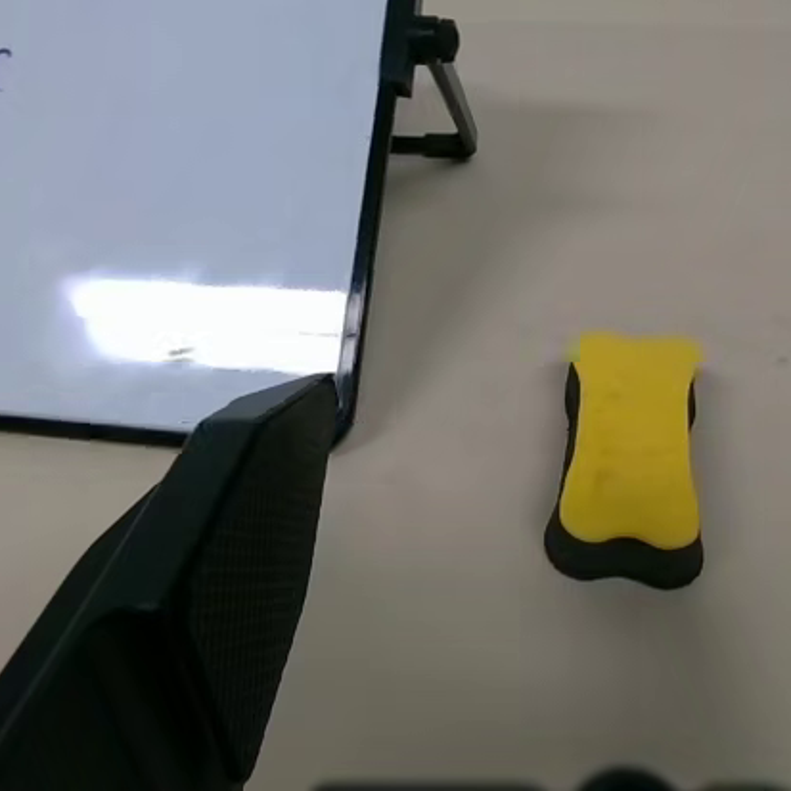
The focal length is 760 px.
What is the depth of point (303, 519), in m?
0.088
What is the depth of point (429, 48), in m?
0.232
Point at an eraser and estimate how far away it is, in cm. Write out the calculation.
Position in the image: (623, 521)
Edges: (565, 456), (689, 465)
Apparent span = √((689 − 565)² + (465 − 456)²) = 124 px
True span ≈ 3.1 cm
Distance = focal length × true span / apparent span = 760 × 3.1 / 124 = 19.0 cm
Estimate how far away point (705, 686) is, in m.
0.163
